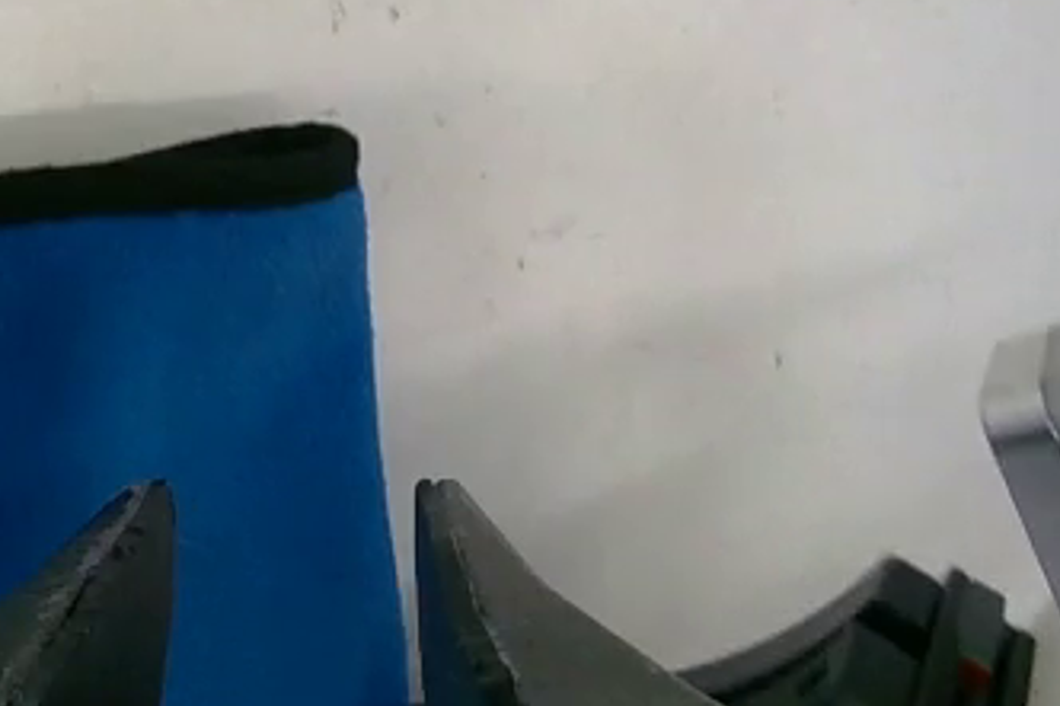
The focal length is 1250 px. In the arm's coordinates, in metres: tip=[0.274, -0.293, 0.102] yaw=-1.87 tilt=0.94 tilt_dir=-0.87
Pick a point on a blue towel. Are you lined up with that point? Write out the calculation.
Blue towel: at (59, 378)
Going straight down, the gripper lands at: (33, 400)
Error right in the image ≈ 0.005 m
Error up in the image ≈ 0.004 m
Image right, in the arm's axes = (cos(yaw), sin(yaw)) = (cos(-1.87), sin(-1.87)) = (-0.295, -0.956)
Image up, in the arm's axes = (-sin(yaw), cos(yaw)) = (0.956, -0.295)
Move = error right × image right + error up × image up = 0.005 × (-0.295, -0.956) + 0.004 × (0.956, -0.295) = (0.002, -0.006) m
New position = tip + move = (0.274, -0.293) + (0.002, -0.006) = (0.276, -0.299) m
Distance to move = √(0.002² + (-0.006)²) = 0.006 m
Lined up (within 0.02 m)? 0.006 < 0.02, so yes
